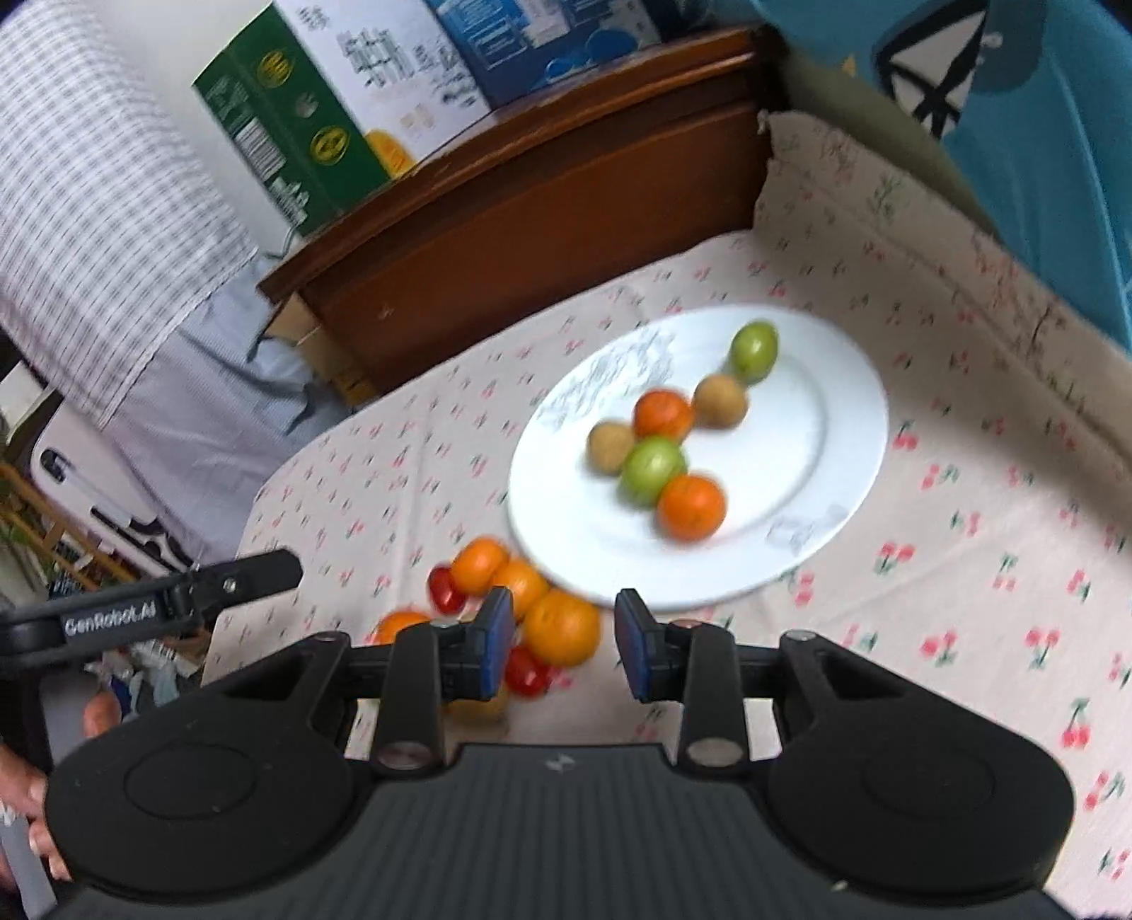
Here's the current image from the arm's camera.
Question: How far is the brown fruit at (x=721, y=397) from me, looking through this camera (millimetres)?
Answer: 250 mm

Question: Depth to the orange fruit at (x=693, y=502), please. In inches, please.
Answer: 8.5 in

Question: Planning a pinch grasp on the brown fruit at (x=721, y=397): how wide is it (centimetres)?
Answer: 2.8 cm

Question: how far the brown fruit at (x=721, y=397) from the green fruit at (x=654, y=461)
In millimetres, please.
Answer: 50 mm

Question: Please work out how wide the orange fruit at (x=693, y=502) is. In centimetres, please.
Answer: 3.0 cm

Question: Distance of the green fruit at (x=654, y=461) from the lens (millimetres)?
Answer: 240 mm

